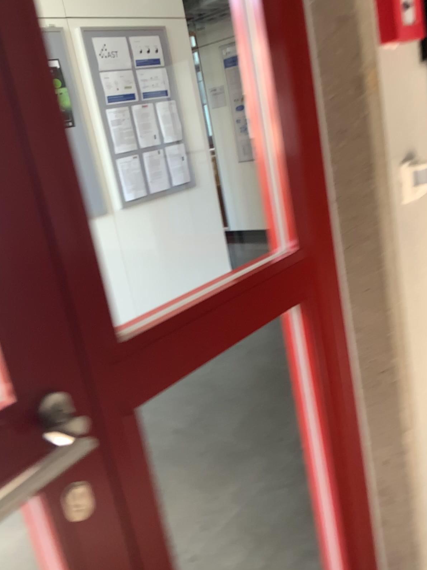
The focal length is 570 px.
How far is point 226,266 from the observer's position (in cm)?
499

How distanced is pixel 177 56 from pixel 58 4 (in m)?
1.11

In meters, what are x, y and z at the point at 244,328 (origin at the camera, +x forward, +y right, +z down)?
(0.87, 0.05, 0.07)

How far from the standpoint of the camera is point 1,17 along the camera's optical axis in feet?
1.86

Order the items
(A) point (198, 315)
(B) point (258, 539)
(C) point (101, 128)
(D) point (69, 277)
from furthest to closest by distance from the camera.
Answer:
1. (C) point (101, 128)
2. (B) point (258, 539)
3. (A) point (198, 315)
4. (D) point (69, 277)

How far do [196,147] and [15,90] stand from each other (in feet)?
13.8

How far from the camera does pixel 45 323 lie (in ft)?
2.04

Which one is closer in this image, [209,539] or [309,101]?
[309,101]

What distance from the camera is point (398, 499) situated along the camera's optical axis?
121 cm

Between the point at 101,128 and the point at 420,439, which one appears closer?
the point at 420,439

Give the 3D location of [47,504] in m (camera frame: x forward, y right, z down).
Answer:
(0.65, -0.19, 0.25)

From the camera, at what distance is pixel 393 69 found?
1.13 metres

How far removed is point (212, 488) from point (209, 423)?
0.50 metres

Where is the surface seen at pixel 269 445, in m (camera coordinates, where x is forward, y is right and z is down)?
(2.43, 0.24, 0.68)

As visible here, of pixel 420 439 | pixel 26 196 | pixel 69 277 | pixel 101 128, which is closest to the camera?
pixel 26 196

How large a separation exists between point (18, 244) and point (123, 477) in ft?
1.04

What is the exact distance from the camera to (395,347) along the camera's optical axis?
3.68ft

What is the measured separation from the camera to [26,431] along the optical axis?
61 centimetres

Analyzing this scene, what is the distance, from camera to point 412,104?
3.96 ft

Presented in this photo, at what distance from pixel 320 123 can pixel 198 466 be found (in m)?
1.69

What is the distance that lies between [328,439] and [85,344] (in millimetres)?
629

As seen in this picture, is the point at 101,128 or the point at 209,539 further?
the point at 101,128

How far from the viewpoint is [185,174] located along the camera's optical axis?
4580 mm
